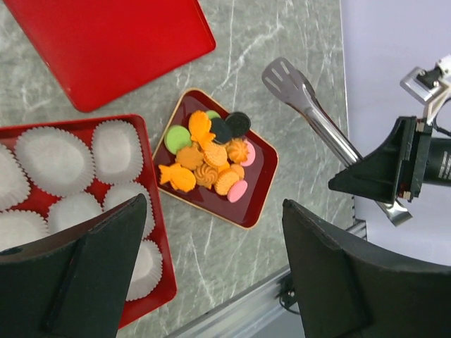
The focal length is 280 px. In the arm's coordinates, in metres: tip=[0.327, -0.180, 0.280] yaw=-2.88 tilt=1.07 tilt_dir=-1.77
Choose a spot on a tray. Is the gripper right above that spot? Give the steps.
Tray: at (243, 214)
Where the gripper would land: (96, 186)
Gap right in the picture ≈ 0.263 m
Gap up in the picture ≈ -0.055 m
Picture right, in the arm's axes = (cos(yaw), sin(yaw)) = (cos(-2.88), sin(-2.88)) = (-0.966, -0.259)
Picture up, in the arm's axes = (-sin(yaw), cos(yaw)) = (0.259, -0.966)
Move = gap right × picture right + gap up × picture up = 0.263 × (-0.966, -0.259) + (-0.055) × (0.259, -0.966) = (-0.268, -0.015) m
Target = tip + move = (0.327, -0.180) + (-0.268, -0.015) = (0.059, -0.195) m
Distance to move = √((-0.268)² + (-0.015)²) = 0.268 m
Lined up (within 0.02 m)? 0.268 ≥ 0.02, so no
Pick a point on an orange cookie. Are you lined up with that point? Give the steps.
Orange cookie: at (227, 177)
Where the gripper would land: (96, 186)
Gap right in the picture ≈ 0.200 m
Gap up in the picture ≈ 0.014 m
Picture right, in the arm's axes = (cos(yaw), sin(yaw)) = (cos(-2.88), sin(-2.88)) = (-0.966, -0.259)
Picture up, in the arm's axes = (-sin(yaw), cos(yaw)) = (0.259, -0.966)
Move = gap right × picture right + gap up × picture up = 0.200 × (-0.966, -0.259) + 0.014 × (0.259, -0.966) = (-0.190, -0.065) m
Target = tip + move = (0.327, -0.180) + (-0.190, -0.065) = (0.137, -0.245) m
Distance to move = √((-0.190)² + (-0.065)²) = 0.201 m
Lined up (within 0.02 m)? 0.201 ≥ 0.02, so no
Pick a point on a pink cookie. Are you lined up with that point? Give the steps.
Pink cookie: at (238, 188)
Where the gripper would land: (96, 186)
Gap right in the picture ≈ 0.229 m
Gap up in the picture ≈ -0.004 m
Picture right, in the arm's axes = (cos(yaw), sin(yaw)) = (cos(-2.88), sin(-2.88)) = (-0.966, -0.259)
Picture up, in the arm's axes = (-sin(yaw), cos(yaw)) = (0.259, -0.966)
Move = gap right × picture right + gap up × picture up = 0.229 × (-0.966, -0.259) + (-0.004) × (0.259, -0.966) = (-0.222, -0.055) m
Target = tip + move = (0.327, -0.180) + (-0.222, -0.055) = (0.105, -0.235) m
Distance to move = √((-0.222)² + (-0.055)²) = 0.229 m
Lined up (within 0.02 m)? 0.229 ≥ 0.02, so no
